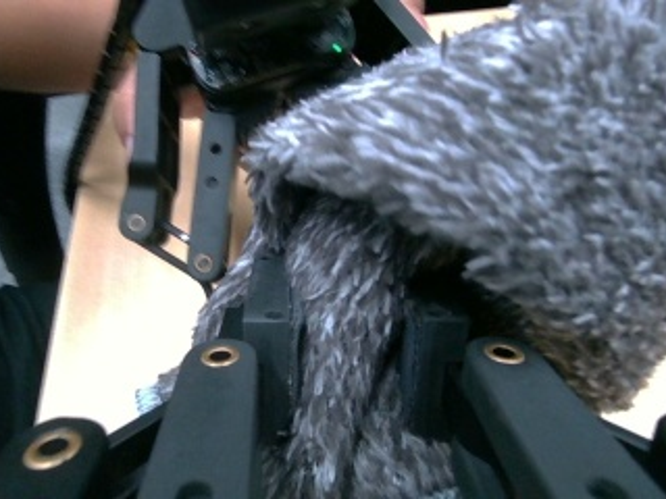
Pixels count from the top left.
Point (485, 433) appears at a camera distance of 61 mm.
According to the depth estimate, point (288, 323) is 71 mm from the camera.
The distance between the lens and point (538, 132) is 67 mm.
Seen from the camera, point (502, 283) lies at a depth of 69 mm.
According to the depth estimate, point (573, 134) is 67 mm from the camera.
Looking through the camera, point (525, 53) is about 68 mm away.
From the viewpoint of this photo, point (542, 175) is 67 mm away.
